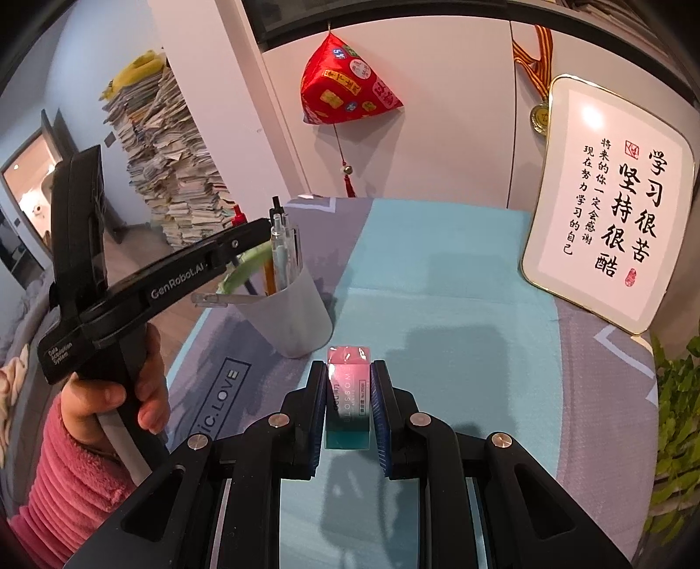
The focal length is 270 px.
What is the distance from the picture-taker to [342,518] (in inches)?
6.47

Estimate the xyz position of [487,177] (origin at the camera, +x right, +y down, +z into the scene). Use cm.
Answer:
(30.8, -26.7, 49.4)

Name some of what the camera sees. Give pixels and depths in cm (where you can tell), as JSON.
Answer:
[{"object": "green pen", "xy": [241, 269], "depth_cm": 19.6}, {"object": "pale grey pen cup", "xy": [293, 307], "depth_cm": 21.6}, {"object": "plant", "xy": [678, 416]}, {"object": "framed calligraphy sign", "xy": [613, 210]}, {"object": "red ornament", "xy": [346, 88], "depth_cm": 34.9}, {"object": "pink-and-teal eraser", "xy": [349, 394], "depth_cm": 11.3}]

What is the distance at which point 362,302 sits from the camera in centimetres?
29.6

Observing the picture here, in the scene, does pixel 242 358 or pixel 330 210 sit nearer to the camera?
pixel 242 358

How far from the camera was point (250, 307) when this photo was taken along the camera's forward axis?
0.658 ft

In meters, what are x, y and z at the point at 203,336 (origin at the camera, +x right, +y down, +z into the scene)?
(-0.189, 0.049, 0.315)

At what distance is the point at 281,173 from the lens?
0.63 metres

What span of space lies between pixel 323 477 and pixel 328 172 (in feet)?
2.19

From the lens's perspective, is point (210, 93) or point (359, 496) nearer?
point (359, 496)

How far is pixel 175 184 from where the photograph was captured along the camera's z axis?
3.237 feet

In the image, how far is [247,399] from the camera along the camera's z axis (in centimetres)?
25.0

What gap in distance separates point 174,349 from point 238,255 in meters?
1.13

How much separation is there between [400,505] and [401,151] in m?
0.62

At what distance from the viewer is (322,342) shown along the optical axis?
0.883 ft

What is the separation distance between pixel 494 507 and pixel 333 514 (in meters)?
0.18

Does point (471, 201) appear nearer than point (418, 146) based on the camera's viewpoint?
No

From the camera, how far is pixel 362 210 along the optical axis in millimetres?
405
